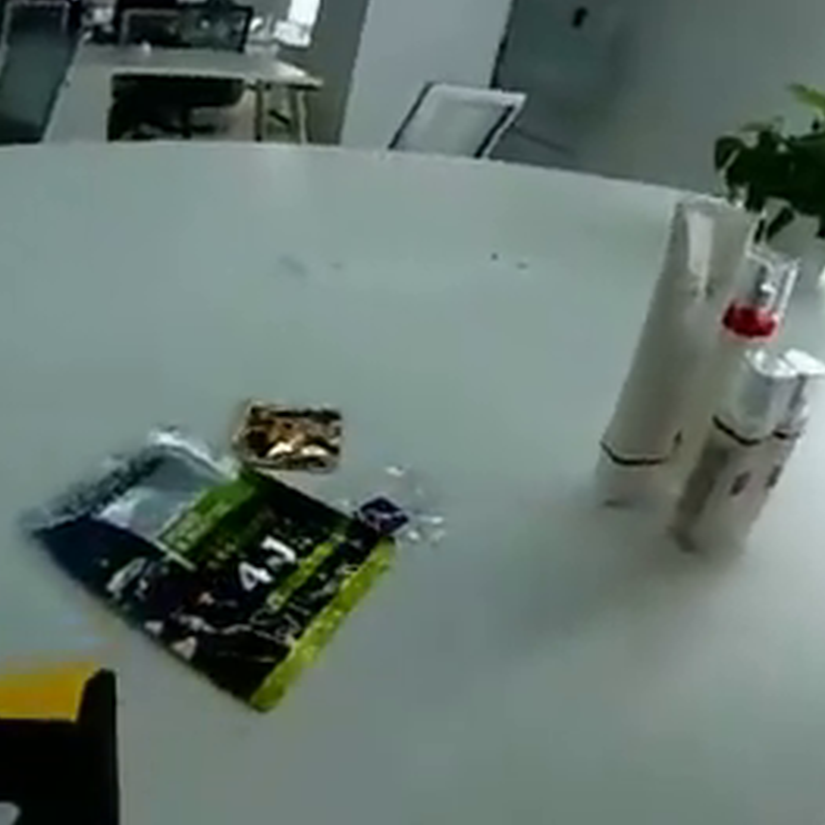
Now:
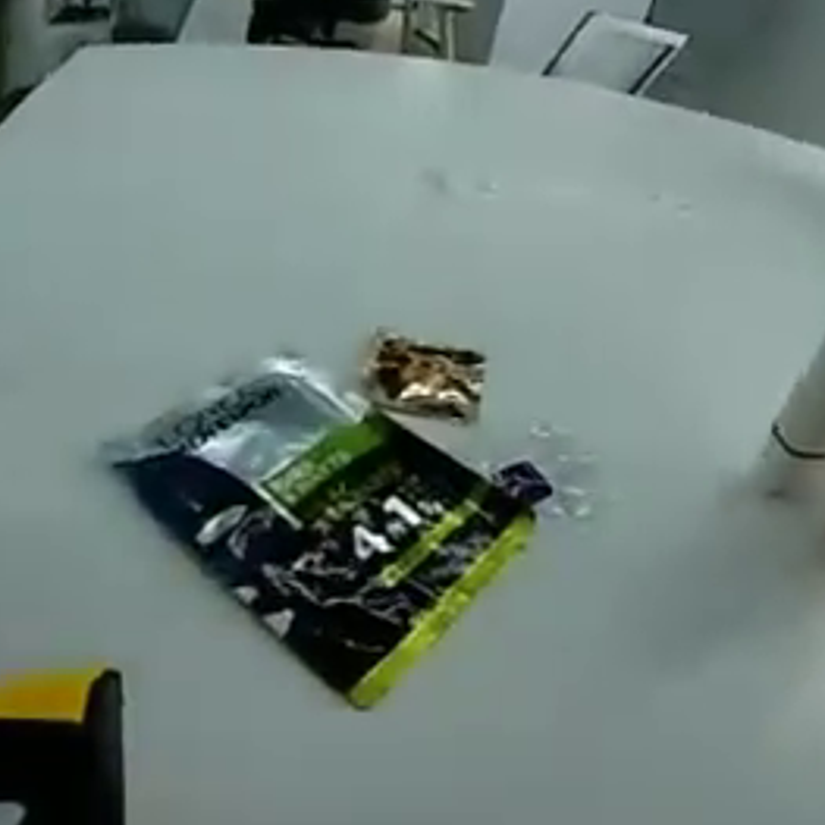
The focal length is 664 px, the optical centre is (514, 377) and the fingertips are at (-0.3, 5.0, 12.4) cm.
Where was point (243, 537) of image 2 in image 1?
[146, 583]
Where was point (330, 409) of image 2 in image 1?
[209, 471]
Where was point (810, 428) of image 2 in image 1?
[633, 438]
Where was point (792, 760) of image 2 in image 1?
[655, 726]
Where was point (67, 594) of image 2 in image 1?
[3, 643]
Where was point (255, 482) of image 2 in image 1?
[152, 536]
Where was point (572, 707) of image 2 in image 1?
[444, 695]
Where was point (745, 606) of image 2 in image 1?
[596, 601]
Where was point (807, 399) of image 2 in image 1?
[627, 414]
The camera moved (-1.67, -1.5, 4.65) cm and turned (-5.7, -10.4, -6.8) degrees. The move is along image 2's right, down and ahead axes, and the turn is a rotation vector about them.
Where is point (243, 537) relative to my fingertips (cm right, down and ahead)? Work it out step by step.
In image 1: (146, 583)
Lens distortion: too large to triangulate
Depth: about 24.0 cm
Right of the camera: about -10.7 cm
Down from the camera: about 6.3 cm
From the fingertips = (right, down, depth) - fingertips = (-10.7, 6.3, 24.0) - (-0.3, 5.0, 12.4) = (-10.4, 1.3, 11.6) cm
If I closed now, would that point be between the fingertips? no
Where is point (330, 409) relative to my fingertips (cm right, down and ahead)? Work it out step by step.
In image 1: (209, 471)
Lens distortion: too large to triangulate
Depth: about 31.0 cm
Right of the camera: about -8.8 cm
Down from the camera: about 1.5 cm
From the fingertips = (right, down, depth) - fingertips = (-8.8, 1.5, 31.0) - (-0.3, 5.0, 12.4) = (-8.5, -3.5, 18.6) cm
If I closed now, would that point be between the fingertips? no
